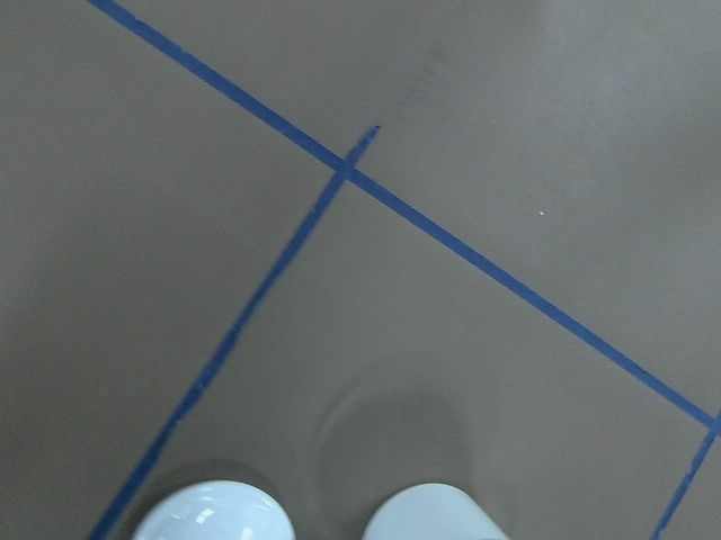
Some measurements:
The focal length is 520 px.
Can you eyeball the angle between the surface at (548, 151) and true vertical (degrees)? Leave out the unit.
90
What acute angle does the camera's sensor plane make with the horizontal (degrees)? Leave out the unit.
13
